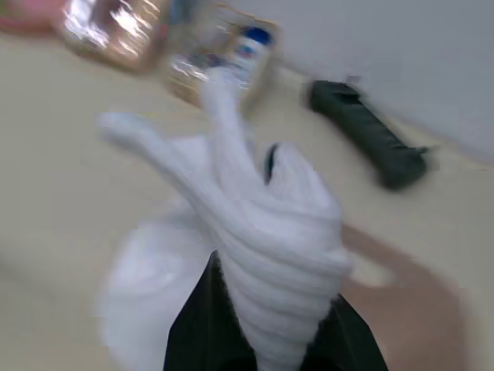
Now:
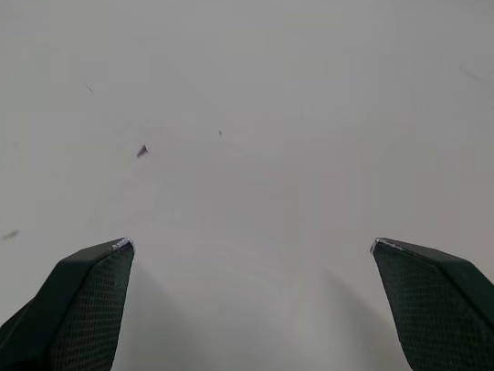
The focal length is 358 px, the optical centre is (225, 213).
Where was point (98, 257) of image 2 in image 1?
on the gripper
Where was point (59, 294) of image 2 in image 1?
on the gripper
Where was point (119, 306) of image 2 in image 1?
on the gripper
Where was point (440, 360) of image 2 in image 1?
on the gripper
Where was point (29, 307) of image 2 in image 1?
on the gripper
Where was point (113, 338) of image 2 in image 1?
on the gripper
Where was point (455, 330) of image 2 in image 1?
on the gripper
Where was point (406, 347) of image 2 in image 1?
on the gripper
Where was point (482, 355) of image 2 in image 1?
on the gripper
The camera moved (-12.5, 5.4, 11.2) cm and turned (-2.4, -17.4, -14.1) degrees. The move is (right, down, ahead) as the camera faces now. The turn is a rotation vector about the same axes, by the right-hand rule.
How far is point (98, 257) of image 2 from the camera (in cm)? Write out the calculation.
In image 1: it moves with the camera, so can't triangulate
Depth by eye ≈ 7.8 cm
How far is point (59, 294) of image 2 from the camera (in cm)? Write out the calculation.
In image 1: it moves with the camera, so can't triangulate
Depth by eye ≈ 6.5 cm
